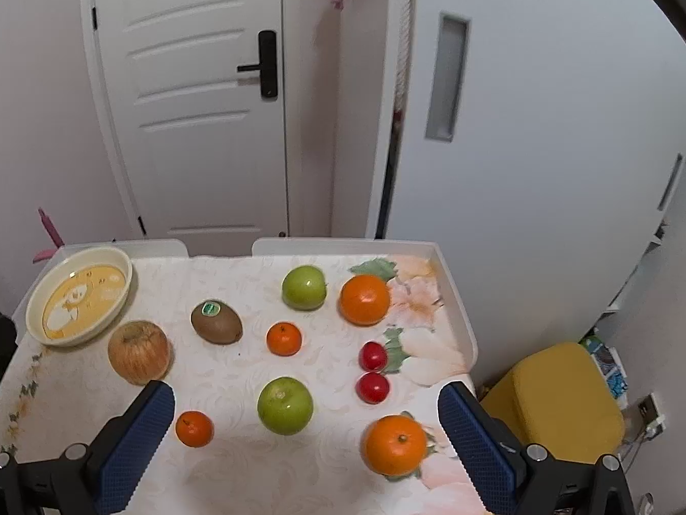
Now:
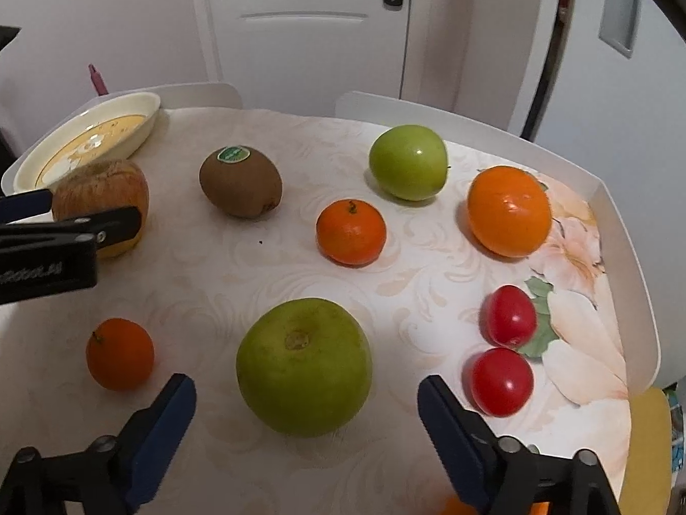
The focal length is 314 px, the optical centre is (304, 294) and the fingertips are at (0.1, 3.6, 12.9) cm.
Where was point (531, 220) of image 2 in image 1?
[377, 302]
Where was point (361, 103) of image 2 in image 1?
[268, 244]
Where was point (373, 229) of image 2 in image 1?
[295, 336]
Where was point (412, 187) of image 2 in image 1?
[309, 302]
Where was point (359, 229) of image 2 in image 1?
[289, 338]
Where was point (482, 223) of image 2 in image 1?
[351, 312]
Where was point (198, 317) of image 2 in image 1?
[223, 400]
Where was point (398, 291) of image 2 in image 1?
[314, 361]
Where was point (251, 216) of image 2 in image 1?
[230, 342]
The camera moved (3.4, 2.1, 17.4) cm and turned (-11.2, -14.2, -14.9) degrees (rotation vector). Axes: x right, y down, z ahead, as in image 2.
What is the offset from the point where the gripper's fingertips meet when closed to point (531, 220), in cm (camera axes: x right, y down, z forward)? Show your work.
In image 1: (377, 302)
Lens distortion: too large to triangulate
Estimated depth ≈ 14.3 cm
Right of the camera ≈ 13.3 cm
Down from the camera ≈ -4.3 cm
From the fingertips = (right, down, depth) - fingertips = (13.3, -4.3, 14.3) - (0.1, 3.6, 12.9) = (13.2, -7.9, 1.4) cm
Between the fingers? no
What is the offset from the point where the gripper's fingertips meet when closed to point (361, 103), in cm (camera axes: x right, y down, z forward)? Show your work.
In image 1: (268, 244)
Lens distortion: too large to triangulate
Estimated depth ≈ 24.0 cm
Right of the camera ≈ 5.1 cm
Down from the camera ≈ -17.2 cm
From the fingertips = (right, down, depth) - fingertips = (5.1, -17.2, 24.0) - (0.1, 3.6, 12.9) = (5.0, -20.8, 11.1) cm
Between the fingers? no
